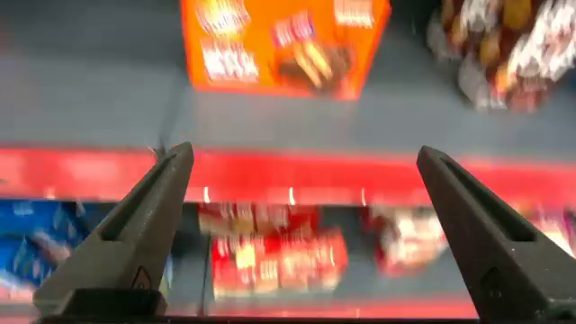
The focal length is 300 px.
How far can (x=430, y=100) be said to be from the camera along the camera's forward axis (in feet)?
1.15

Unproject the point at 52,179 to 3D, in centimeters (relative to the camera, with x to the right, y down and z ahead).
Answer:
(-19.0, 1.5, 23.4)

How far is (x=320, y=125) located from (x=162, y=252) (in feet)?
0.72

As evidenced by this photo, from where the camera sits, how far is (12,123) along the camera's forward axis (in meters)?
0.24

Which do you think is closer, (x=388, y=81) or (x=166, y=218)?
(x=166, y=218)

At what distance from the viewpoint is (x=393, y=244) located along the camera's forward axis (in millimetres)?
584

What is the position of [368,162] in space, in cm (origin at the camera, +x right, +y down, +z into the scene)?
(7.3, 0.1, 26.5)

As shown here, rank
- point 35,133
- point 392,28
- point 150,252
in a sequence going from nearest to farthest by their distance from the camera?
point 150,252
point 35,133
point 392,28

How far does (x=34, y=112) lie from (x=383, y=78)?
0.37 metres

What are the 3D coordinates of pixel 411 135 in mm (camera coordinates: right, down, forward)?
(125, -26, 294)

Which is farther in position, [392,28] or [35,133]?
[392,28]

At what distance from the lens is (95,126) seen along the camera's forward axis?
24.7 centimetres

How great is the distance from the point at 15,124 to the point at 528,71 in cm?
49.1

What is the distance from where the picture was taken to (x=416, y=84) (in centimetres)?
37.3

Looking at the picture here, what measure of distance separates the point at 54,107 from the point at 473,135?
40.7 centimetres

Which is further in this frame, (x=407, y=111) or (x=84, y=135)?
(x=407, y=111)

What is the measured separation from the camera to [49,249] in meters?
0.52

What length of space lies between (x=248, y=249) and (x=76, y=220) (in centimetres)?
34.8

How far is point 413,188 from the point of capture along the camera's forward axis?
278 mm

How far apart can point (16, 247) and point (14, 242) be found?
0.034 ft

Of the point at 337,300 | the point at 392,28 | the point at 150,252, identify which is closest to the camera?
the point at 150,252

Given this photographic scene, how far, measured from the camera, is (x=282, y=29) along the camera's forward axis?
26.3 cm

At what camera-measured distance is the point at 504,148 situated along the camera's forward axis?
296 mm
